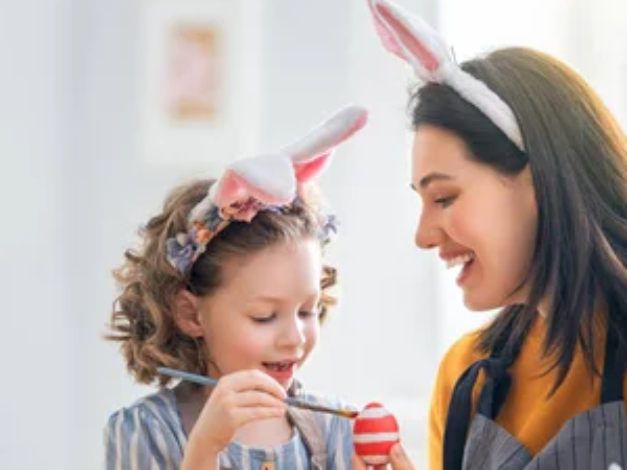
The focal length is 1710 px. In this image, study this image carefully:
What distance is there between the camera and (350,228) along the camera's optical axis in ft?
14.2

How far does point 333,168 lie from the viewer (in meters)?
4.31

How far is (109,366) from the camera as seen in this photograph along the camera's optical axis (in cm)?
467

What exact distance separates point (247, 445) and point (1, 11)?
8.63ft

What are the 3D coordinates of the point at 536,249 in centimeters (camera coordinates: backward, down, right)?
(-220, 2, 29)

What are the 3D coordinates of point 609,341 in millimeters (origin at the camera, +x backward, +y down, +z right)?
(-2131, 134, 371)

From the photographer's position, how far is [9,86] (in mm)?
4671

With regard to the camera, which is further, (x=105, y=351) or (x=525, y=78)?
(x=105, y=351)

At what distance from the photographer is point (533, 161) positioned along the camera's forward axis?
7.17 feet

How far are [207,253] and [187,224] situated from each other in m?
0.05

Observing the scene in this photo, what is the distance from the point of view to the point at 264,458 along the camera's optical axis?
90.7 inches

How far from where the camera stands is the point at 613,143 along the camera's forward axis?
220cm

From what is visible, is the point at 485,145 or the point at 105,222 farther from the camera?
the point at 105,222

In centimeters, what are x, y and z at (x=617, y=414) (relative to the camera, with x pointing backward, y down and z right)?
(-208, 22, 37)

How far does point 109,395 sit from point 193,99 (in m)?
0.84

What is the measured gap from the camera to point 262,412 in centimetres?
208

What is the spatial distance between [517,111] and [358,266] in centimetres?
214

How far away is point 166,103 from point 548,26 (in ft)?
3.43

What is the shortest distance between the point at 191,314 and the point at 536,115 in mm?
570

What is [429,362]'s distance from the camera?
4315mm
